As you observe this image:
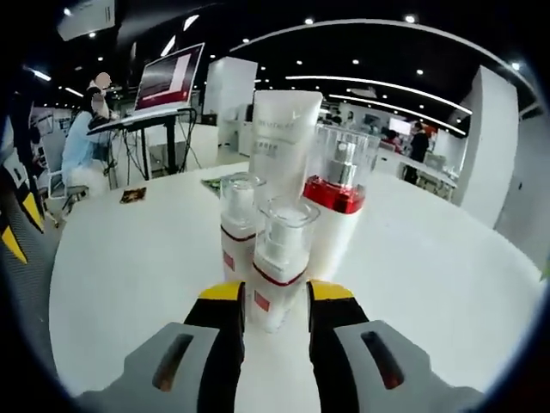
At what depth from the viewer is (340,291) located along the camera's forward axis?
0.088 metres

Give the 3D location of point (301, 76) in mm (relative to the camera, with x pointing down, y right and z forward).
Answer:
(-3937, 771, 4620)

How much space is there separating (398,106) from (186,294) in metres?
6.284

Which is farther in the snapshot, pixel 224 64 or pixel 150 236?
pixel 224 64

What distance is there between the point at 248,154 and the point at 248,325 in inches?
148.99

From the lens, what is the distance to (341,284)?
0.191 m

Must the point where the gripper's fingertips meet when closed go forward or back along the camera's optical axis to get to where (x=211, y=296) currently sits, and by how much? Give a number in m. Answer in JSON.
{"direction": "back", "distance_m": 0.047}

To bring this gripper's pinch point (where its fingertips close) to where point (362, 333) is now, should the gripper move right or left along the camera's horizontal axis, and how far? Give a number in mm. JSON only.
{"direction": "right", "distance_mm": 21}

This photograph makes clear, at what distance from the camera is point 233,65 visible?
3.532 m

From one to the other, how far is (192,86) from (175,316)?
58.8 centimetres

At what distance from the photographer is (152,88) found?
0.471m

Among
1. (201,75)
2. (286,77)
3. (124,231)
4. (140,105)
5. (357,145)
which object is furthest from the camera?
(286,77)

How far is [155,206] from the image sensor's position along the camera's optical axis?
29.2 centimetres

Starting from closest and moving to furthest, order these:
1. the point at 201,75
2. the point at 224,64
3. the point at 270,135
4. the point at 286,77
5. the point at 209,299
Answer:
the point at 209,299, the point at 270,135, the point at 224,64, the point at 201,75, the point at 286,77

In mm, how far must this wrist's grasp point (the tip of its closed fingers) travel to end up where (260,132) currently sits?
112

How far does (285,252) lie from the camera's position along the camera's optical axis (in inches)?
3.65

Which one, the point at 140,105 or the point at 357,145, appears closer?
the point at 357,145

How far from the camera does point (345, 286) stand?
7.37 inches

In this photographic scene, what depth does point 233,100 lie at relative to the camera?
3.943 metres

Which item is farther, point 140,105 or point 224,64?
point 224,64

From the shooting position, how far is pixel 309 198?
0.113 meters

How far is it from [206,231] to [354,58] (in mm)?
4649

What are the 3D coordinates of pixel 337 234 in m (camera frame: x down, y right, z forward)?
(0.020, 0.038, 0.108)

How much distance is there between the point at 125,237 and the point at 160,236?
62 millimetres

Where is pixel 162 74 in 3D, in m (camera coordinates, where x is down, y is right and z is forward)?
(-0.478, -0.422, 0.448)

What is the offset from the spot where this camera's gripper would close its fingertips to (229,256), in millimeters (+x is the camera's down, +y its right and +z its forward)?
(-11, -50, 13)

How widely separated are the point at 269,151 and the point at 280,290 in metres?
0.094
